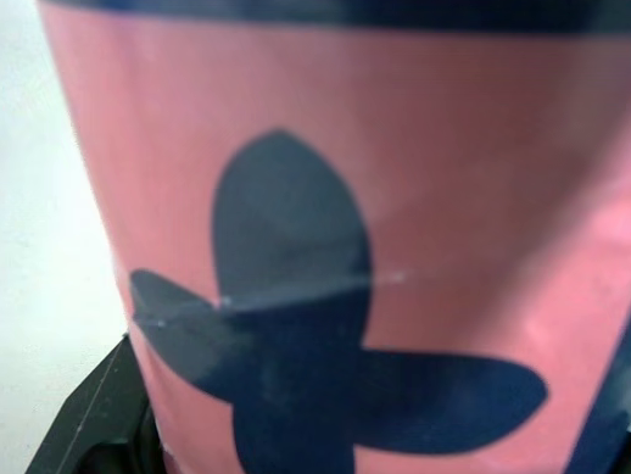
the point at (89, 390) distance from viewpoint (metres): 0.068
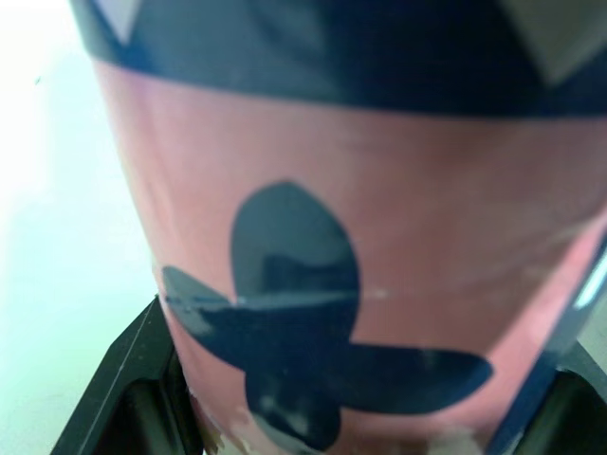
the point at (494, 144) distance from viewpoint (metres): 0.049
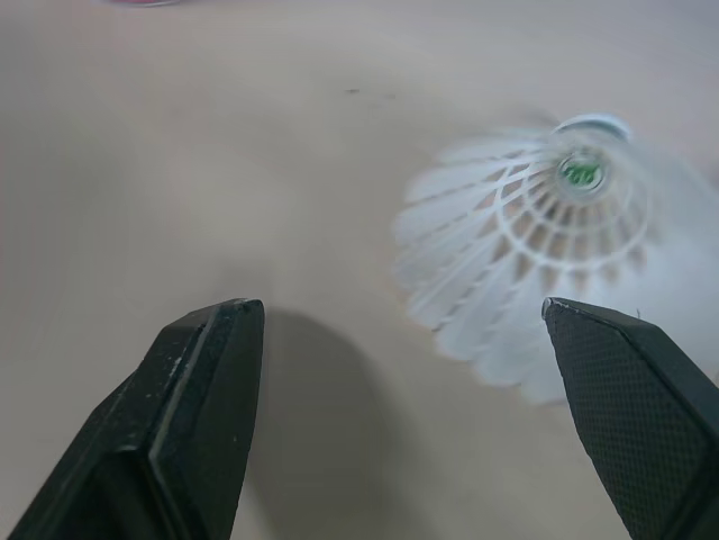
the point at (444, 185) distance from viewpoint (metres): 0.137
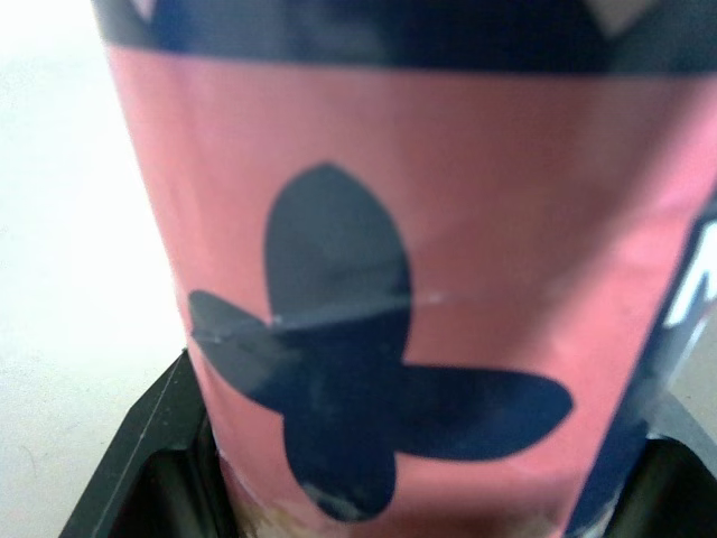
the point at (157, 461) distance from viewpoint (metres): 0.062
